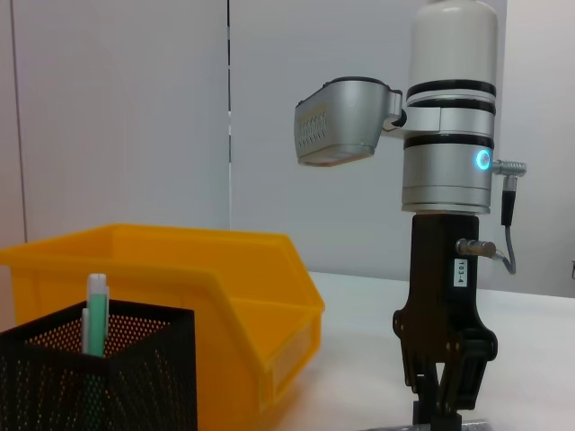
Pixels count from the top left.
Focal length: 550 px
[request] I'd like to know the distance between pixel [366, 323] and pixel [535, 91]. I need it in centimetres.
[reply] About 190.5 cm, straight-line.
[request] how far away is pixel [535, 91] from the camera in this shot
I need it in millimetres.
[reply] About 2162 mm from the camera.
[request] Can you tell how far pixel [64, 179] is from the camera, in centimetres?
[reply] 55.7 cm from the camera.
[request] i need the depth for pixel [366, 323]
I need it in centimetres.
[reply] 60.1 cm or so.
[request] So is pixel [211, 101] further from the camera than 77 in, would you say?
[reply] no
